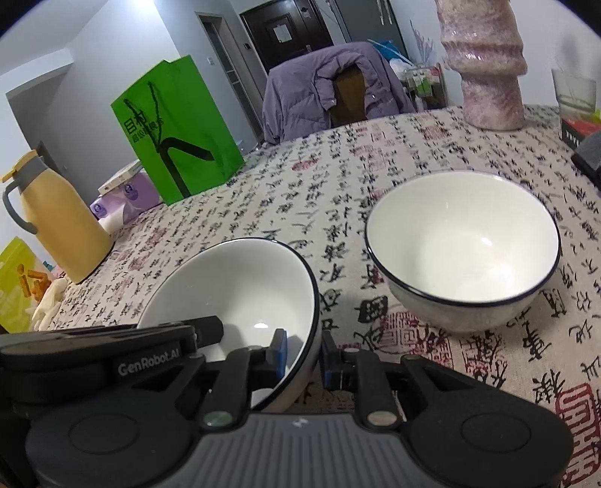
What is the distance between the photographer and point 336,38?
3.192 metres

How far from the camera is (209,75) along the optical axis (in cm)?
236.5

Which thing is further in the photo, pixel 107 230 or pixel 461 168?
pixel 107 230

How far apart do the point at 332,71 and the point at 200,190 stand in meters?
0.746

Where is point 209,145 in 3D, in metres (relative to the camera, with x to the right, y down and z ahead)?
(-0.168, -0.229, 0.454)

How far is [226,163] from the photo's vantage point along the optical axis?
496 mm

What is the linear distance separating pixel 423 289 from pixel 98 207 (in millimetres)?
764

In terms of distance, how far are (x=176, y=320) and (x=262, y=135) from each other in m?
3.880

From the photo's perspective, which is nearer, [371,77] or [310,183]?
[310,183]

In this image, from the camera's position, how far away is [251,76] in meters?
3.371

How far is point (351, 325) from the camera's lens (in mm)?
186

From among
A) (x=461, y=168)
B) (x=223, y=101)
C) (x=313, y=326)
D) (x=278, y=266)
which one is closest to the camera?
(x=313, y=326)

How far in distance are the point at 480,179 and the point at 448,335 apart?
0.352 feet

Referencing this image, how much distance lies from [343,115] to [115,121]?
291.7 centimetres

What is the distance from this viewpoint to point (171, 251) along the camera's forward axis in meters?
0.375

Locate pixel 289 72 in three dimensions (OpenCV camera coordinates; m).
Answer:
(-0.046, -0.772, 0.888)

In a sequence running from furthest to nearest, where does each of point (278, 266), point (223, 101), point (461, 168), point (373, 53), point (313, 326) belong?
point (223, 101) → point (373, 53) → point (461, 168) → point (278, 266) → point (313, 326)

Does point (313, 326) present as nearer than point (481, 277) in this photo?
Yes

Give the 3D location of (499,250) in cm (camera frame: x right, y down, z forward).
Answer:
(13.3, -1.4, 15.3)

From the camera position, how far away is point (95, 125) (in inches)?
92.95

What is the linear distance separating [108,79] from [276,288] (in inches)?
137.13

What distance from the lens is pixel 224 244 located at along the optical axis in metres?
0.163

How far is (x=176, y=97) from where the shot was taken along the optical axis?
0.385m
